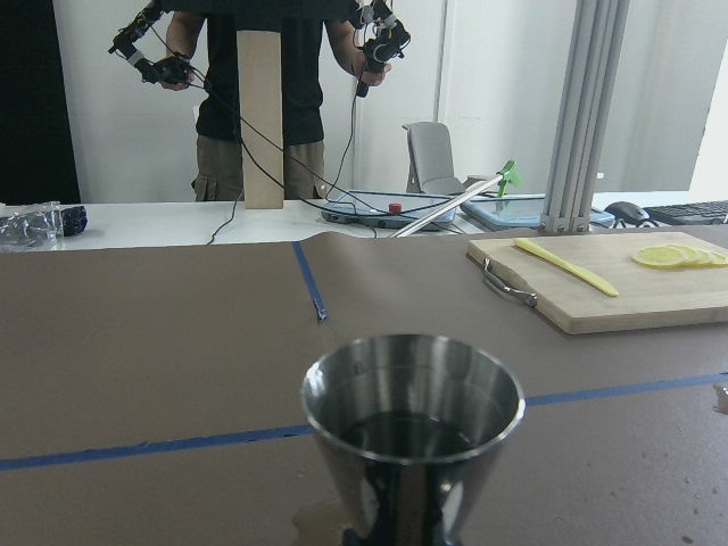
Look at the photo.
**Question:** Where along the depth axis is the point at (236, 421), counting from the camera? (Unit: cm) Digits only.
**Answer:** 37.4

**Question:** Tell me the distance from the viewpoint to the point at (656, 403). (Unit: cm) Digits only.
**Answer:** 39.9

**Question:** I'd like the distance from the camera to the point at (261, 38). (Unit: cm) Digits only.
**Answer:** 114.7

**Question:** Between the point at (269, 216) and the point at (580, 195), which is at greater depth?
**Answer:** point at (269, 216)

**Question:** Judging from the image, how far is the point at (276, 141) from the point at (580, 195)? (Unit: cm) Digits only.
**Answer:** 72.3

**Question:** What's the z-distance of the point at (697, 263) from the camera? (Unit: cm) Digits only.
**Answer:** 64.3

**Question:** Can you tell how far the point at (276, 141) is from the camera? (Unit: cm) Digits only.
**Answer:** 122.9

